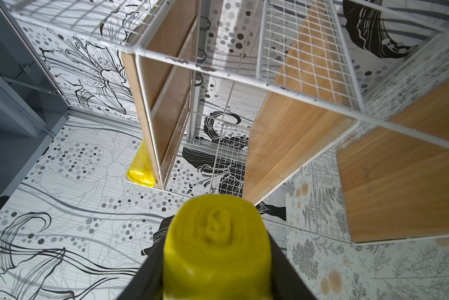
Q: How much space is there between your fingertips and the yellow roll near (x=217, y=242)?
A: Approx. 2.7 centimeters
